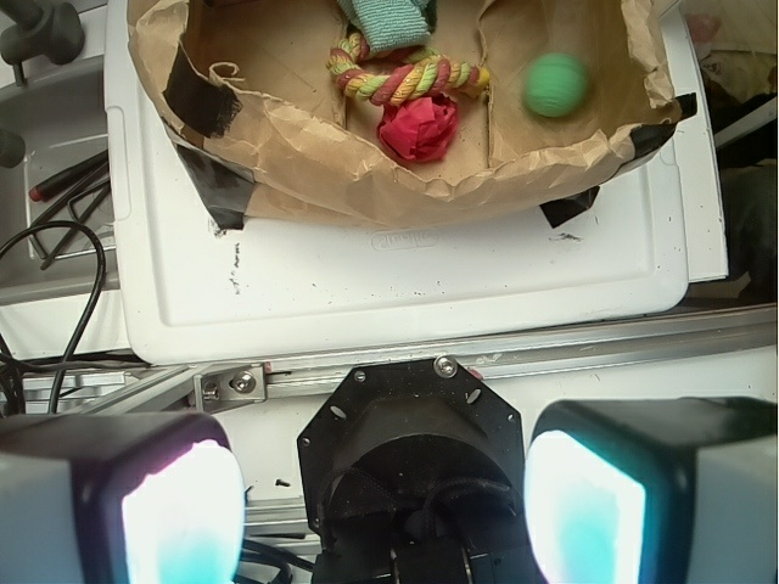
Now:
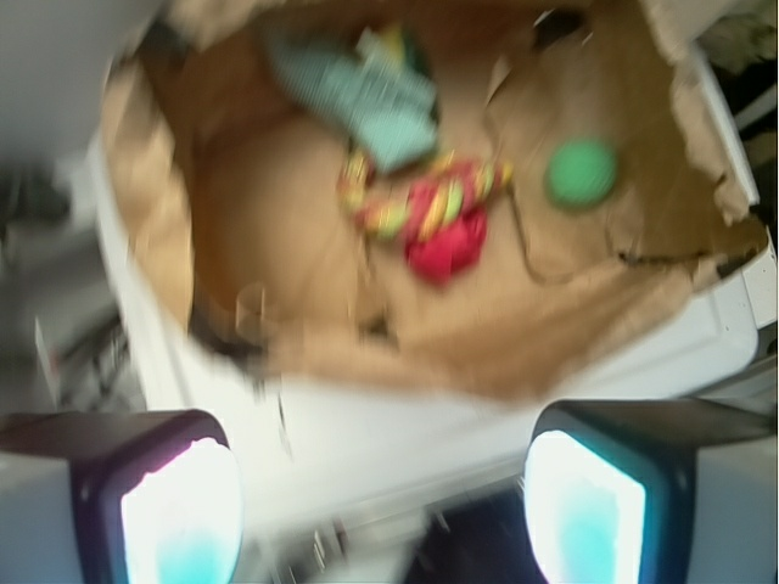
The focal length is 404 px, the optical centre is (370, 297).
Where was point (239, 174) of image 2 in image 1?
[244, 35]
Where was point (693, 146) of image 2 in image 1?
[634, 40]
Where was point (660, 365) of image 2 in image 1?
[588, 283]
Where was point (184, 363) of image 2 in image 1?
[156, 198]
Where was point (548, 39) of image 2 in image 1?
out of view
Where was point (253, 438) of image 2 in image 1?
[205, 277]
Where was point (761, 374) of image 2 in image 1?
[684, 315]
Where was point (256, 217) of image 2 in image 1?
[251, 75]
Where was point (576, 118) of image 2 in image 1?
[560, 49]
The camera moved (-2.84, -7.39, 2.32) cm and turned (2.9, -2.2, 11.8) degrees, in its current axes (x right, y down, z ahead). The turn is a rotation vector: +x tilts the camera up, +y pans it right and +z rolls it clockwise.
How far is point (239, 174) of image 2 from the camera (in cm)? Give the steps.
In image 1: (244, 35)
Lens distortion: too large to triangulate
Depth ≈ 28.3 cm
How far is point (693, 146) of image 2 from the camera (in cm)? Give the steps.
In image 1: (634, 40)
Lens distortion: too large to triangulate
Depth ≈ 15.0 cm
